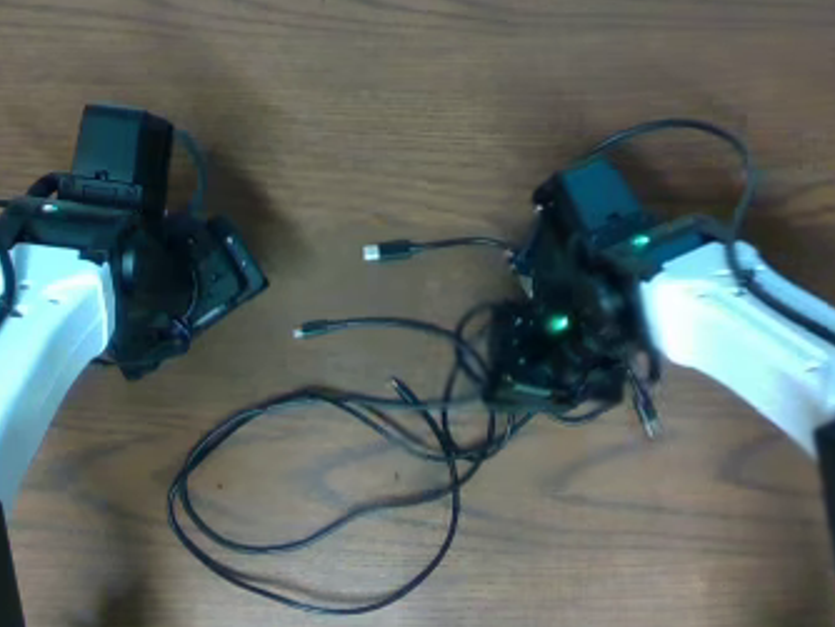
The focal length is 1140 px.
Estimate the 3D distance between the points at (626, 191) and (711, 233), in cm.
9.0
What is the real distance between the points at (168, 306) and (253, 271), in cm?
7.8
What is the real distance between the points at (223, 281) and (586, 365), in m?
0.254
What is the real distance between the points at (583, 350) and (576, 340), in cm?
0.8
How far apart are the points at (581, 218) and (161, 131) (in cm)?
27.2
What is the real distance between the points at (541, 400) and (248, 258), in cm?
23.2
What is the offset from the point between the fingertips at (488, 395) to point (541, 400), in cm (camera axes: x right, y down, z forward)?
2.7, -0.3, -8.3
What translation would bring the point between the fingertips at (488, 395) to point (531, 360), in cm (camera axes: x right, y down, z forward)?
1.8, -3.3, -9.6
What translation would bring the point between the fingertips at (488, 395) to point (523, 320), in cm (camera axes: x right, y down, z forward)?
1.5, -6.1, -8.4
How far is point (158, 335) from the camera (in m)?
0.785
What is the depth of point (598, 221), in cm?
72.7
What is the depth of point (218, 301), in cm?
77.8
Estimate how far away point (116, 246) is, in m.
0.610
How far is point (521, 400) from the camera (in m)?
0.822
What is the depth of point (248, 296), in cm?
79.4
